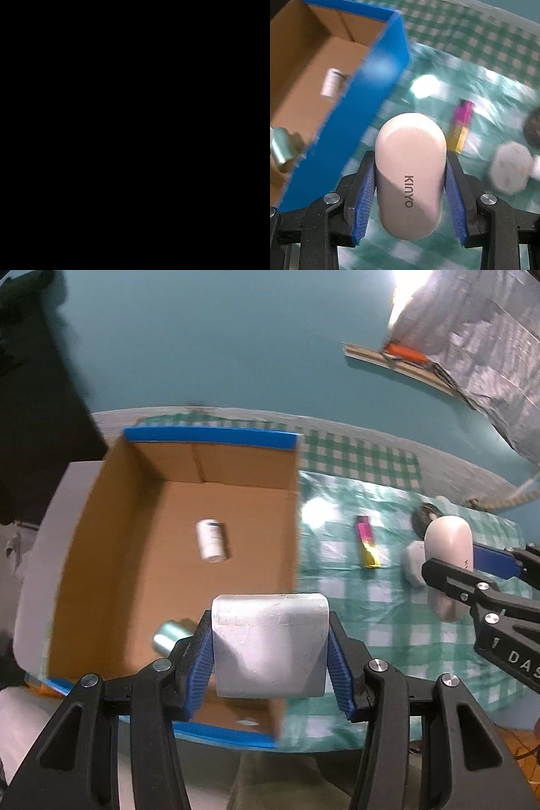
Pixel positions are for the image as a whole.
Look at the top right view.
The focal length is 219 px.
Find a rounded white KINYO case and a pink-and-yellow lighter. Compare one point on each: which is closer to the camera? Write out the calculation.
Rounded white KINYO case: at (408, 175), depth ~ 10.2 cm
Pink-and-yellow lighter: at (461, 129), depth ~ 28.9 cm
Comparison: 10.2 < 28.9
Closer to the camera: rounded white KINYO case
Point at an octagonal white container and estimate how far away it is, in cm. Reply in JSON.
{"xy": [510, 171], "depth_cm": 24.5}
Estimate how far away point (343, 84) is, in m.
0.34
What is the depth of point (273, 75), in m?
0.35
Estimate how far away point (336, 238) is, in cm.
6.2
